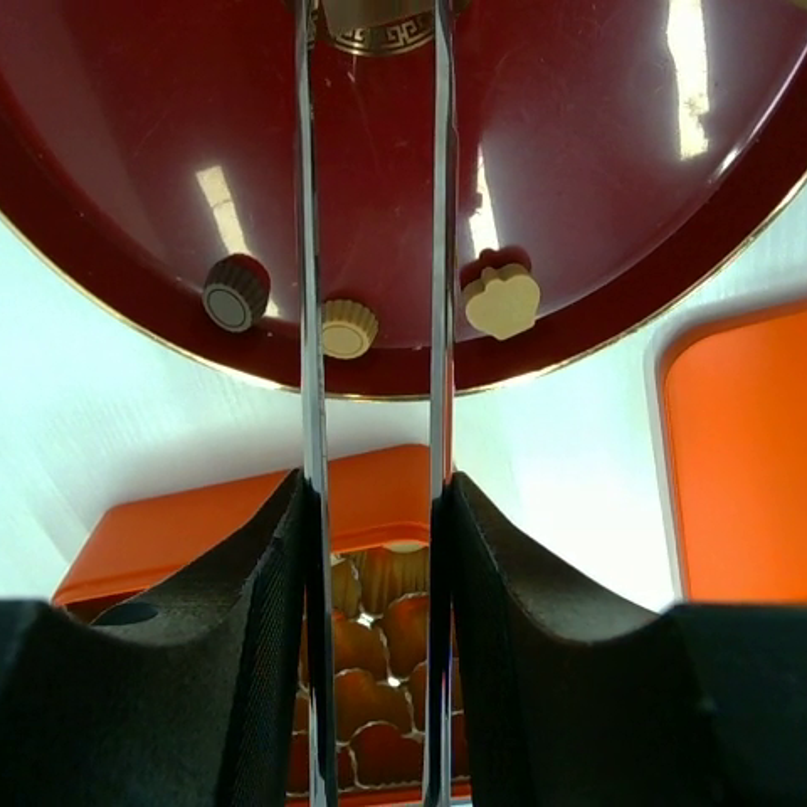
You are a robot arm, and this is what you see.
the round red plate at (636, 133) L/R of the gripper ... right
the round red plate at (636, 133) axial distance ahead of gripper ... 0.127 metres
